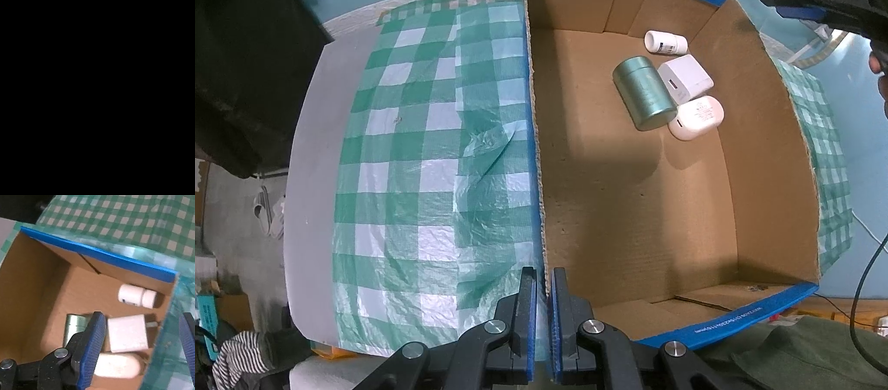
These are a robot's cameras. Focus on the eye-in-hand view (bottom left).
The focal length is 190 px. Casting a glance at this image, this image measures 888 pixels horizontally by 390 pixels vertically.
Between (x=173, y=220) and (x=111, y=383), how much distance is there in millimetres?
595

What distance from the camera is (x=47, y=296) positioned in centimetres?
34.1

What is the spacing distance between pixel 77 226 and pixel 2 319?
62.4 cm

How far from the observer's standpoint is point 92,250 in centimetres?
19.9

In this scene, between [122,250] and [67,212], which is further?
[67,212]

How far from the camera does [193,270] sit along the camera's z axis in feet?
0.844

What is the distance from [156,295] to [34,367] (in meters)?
0.210

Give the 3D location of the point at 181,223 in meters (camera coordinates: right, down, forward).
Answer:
(0.300, -0.250, 0.614)

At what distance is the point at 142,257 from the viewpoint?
0.291 m

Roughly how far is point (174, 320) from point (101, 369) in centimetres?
12.5

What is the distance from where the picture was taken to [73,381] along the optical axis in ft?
0.242

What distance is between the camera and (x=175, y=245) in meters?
0.607

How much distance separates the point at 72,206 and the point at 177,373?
833 millimetres

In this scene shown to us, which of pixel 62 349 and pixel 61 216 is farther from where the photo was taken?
pixel 61 216

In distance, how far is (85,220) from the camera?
31.40 inches

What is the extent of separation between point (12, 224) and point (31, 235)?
9.57 inches

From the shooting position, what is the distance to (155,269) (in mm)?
170

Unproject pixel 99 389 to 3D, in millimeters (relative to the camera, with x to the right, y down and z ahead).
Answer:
(-4, 150, 270)

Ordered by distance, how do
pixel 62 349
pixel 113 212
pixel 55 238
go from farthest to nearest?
pixel 113 212
pixel 55 238
pixel 62 349

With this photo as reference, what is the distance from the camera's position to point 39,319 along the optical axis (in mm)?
336

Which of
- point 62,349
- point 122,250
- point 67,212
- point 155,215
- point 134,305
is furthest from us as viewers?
point 67,212

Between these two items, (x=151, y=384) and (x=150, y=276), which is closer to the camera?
(x=150, y=276)

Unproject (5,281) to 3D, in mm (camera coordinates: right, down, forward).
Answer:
(-140, -11, 264)
